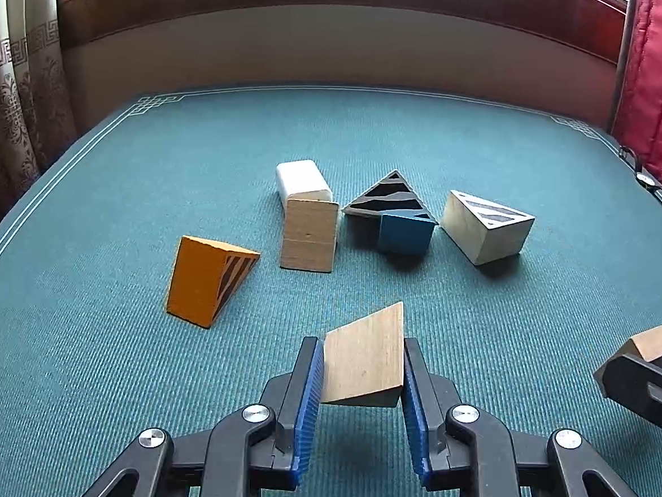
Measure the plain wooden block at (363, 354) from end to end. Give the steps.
True span ≈ 2.9 cm
Opposite edges: (361, 405), (365, 317)
Span in pixels = sqrt((365 - 361)^2 + (405 - 317)^2) = 88 px
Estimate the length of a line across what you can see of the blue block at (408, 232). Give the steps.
True span ≈ 3.0 cm
Opposite edges: (379, 229), (431, 235)
Span in pixels = sqrt((431 - 379)^2 + (235 - 229)^2) = 52 px
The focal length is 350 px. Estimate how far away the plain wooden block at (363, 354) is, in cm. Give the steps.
Depth = focal length * true span / span in pixels = 350 * 2.9 / 88 = 11.5 cm
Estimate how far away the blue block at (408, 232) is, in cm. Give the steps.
Depth = focal length * true span / span in pixels = 350 * 3.0 / 52 = 20.2 cm
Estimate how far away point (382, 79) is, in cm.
48.3
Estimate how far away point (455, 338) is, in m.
0.163
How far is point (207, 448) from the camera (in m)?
0.063
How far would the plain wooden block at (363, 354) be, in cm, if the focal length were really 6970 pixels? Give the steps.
Depth = focal length * true span / span in pixels = 6970 * 2.9 / 88 = 229.7 cm
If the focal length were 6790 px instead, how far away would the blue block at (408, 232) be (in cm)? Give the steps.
Depth = focal length * true span / span in pixels = 6790 * 3.0 / 52 = 391.7 cm
